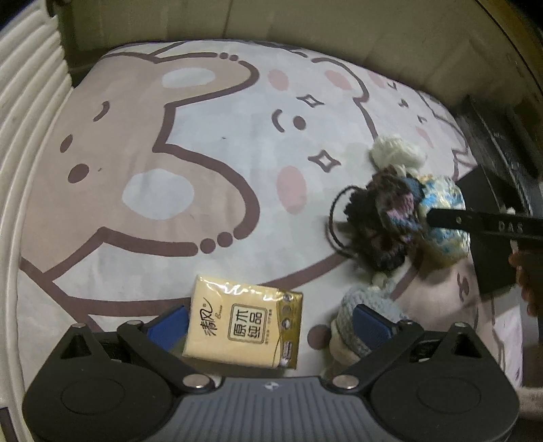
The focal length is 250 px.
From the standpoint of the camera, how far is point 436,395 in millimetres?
40

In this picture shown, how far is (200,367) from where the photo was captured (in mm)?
146

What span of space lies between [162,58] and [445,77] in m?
0.556

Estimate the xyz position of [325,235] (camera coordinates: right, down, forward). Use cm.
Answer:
(5.0, 0.6, 22.5)

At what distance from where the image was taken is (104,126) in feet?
0.738

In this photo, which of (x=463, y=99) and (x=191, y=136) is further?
(x=463, y=99)

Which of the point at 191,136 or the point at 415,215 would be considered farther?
the point at 191,136

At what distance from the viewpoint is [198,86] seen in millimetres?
263

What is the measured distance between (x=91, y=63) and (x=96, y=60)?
0.43 inches

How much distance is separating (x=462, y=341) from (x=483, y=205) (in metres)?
0.304

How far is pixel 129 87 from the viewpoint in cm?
24.6

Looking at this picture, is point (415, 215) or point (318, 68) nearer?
point (415, 215)

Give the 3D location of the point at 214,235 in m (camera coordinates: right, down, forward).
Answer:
(-0.049, 0.005, 0.208)

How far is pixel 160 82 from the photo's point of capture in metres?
0.256

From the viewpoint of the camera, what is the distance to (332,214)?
231mm

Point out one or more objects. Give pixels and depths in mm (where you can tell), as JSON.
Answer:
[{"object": "white ribbed panel", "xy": [31, 95]}, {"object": "yellow tissue pack", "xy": [243, 326]}, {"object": "cartoon-print cloth", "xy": [204, 153], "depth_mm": 232}]

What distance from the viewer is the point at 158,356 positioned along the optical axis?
0.063 metres

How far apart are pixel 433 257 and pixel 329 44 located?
39.1cm
